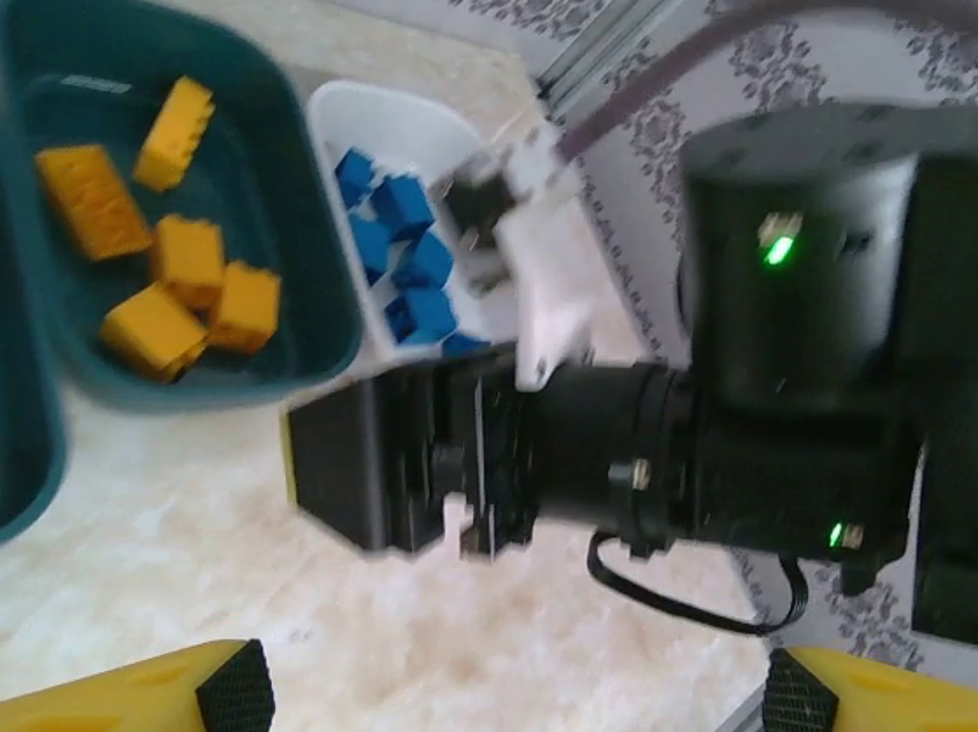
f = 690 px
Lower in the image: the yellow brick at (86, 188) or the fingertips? the fingertips
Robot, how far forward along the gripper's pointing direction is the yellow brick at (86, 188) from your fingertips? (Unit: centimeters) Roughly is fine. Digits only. 33
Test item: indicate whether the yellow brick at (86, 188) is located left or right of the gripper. left
